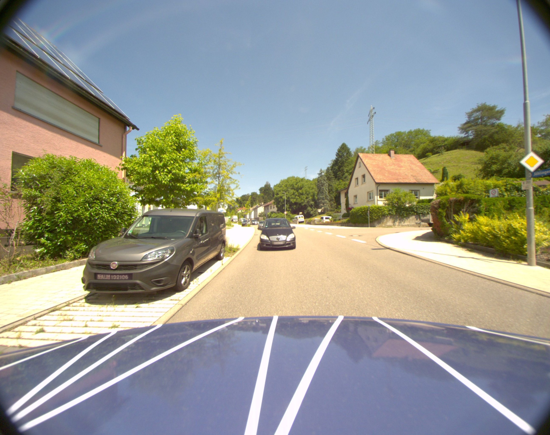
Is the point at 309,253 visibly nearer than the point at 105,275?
No

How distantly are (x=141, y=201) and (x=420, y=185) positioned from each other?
1246 inches

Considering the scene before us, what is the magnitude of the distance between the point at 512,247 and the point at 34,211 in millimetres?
14519

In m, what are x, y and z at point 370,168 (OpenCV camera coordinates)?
(13.41, -7.16, 27.38)

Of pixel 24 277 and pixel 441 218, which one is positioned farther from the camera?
pixel 441 218

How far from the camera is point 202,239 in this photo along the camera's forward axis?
526 cm

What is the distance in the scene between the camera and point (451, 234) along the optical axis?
9544mm

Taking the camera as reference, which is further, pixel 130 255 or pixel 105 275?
pixel 130 255

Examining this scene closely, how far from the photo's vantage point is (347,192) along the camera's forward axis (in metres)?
34.2

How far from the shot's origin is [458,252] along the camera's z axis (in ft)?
26.3

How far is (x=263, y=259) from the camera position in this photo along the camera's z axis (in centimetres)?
790

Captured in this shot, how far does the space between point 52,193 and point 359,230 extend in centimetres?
2214

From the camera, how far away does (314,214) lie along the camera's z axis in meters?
53.4

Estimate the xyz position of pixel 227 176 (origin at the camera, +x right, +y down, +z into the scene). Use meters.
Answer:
(-2.12, -1.89, 8.43)

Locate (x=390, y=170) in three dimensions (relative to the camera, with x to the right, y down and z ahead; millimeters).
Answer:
(16413, -7081, 27592)

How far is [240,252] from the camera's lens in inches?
387

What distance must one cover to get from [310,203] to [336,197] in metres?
8.07

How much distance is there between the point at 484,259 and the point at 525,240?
1373 mm

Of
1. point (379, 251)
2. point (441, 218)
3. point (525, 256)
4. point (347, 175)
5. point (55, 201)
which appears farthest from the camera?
point (347, 175)

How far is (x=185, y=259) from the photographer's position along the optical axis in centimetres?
421

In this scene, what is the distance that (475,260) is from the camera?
6572 millimetres

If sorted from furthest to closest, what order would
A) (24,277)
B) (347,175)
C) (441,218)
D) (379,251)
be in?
(347,175) > (441,218) > (379,251) > (24,277)

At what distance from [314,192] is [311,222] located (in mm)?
23108
